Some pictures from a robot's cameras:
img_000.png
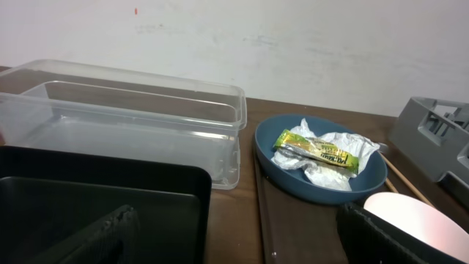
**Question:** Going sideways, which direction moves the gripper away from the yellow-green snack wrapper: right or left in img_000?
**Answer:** Left

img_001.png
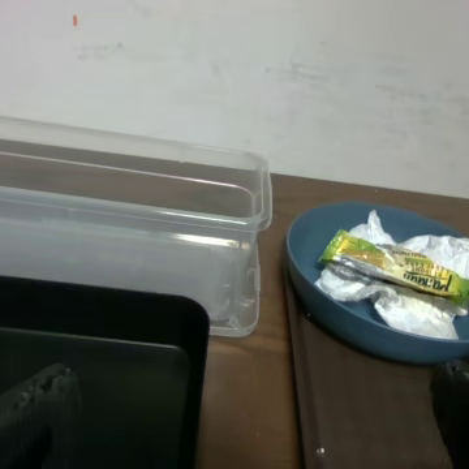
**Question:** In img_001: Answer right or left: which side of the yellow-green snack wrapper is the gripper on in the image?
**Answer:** Left

